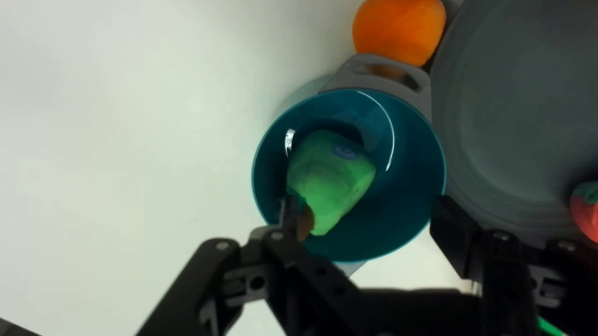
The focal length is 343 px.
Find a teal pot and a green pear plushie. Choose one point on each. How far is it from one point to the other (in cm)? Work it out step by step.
Teal pot: at (401, 219), depth ~ 23.7 cm
Green pear plushie: at (331, 180), depth ~ 22.1 cm
Gap across the image ~ 5.7 cm
Depth gap = 23.7 - 22.1 = 1.6 cm
Straight-line distance = sqrt(gap across the image**2 + depth gap**2) = sqrt(5.7**2 + 1.6**2) = 5.9 cm
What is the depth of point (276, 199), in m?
0.23
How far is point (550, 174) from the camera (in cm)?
28.2
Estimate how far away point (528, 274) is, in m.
0.09
